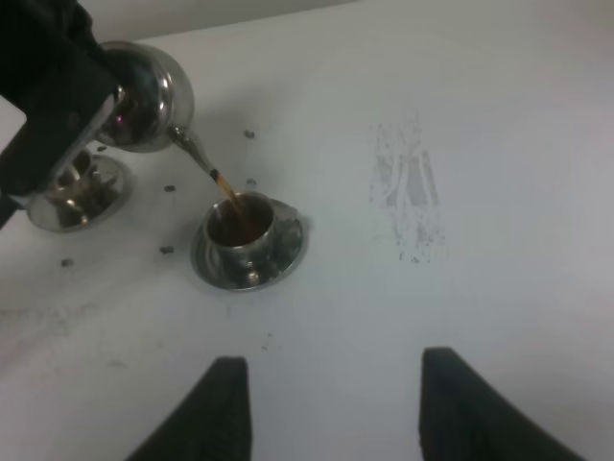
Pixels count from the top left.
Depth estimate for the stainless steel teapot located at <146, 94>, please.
14.0 in
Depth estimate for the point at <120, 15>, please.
28.2 in
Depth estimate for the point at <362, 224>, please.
18.5 in
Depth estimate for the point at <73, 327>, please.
17.8 in
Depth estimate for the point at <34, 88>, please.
11.8 in
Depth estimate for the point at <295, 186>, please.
20.1 in
